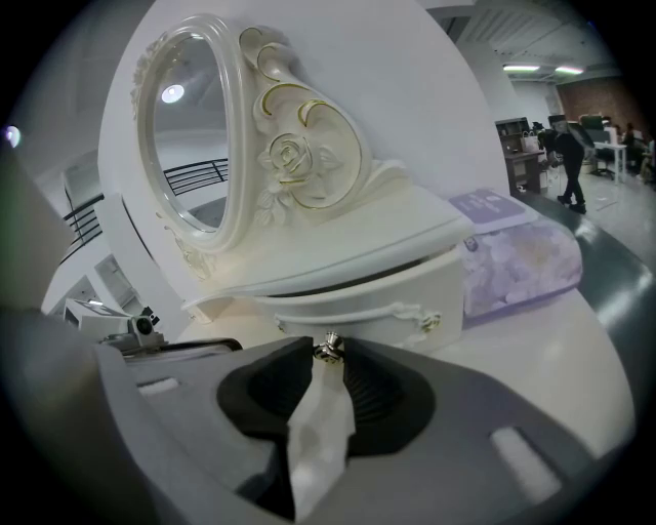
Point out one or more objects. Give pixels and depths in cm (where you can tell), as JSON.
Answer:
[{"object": "mirror shelf", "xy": [338, 251]}, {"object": "drawer", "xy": [380, 304], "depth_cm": 8.8}]

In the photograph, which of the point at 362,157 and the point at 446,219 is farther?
the point at 362,157

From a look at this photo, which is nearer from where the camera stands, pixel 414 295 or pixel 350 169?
pixel 414 295

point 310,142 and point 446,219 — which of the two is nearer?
point 446,219

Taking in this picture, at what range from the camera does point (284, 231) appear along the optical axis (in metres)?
0.256

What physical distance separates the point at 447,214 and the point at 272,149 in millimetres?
210

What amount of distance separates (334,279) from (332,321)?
0.034 meters

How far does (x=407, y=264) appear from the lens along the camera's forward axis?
0.256 feet

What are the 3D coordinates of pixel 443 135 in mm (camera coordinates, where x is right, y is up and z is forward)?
(143, 159, 135)

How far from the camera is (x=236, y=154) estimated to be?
0.183 m

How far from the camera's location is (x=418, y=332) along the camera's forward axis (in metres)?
0.091

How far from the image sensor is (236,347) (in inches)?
3.65

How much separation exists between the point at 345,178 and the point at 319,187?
38 millimetres

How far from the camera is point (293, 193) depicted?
20.4cm

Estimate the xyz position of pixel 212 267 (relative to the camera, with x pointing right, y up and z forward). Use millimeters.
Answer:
(-368, -16, 420)

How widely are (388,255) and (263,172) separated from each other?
0.746 feet

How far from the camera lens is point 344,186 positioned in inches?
7.12

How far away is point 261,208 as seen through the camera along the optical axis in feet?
0.801
